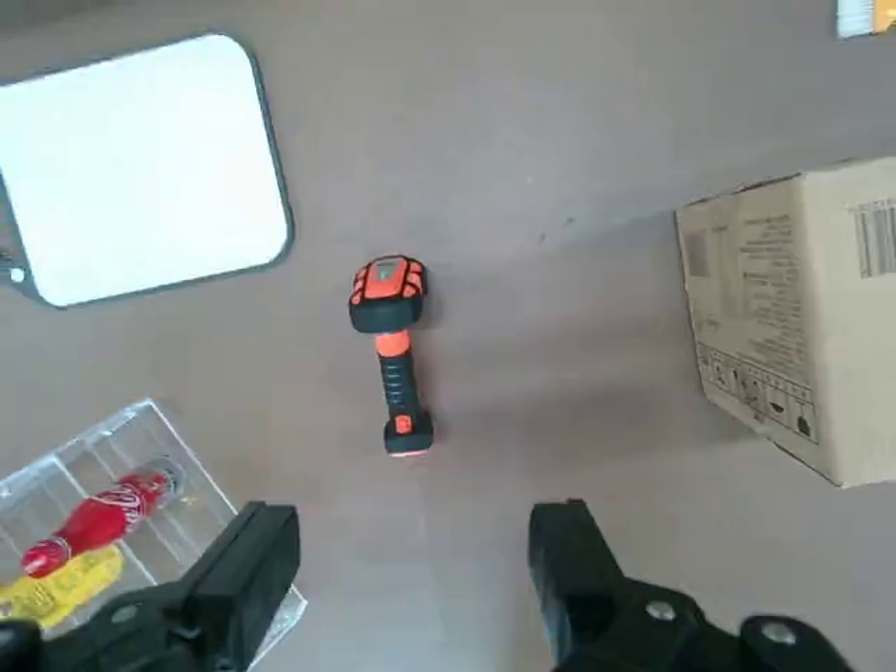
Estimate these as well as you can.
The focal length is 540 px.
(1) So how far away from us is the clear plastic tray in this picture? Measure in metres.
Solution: 0.646
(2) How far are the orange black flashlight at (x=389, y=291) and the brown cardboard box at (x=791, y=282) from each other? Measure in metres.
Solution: 0.317
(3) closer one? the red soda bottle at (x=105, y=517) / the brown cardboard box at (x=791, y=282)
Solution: brown cardboard box
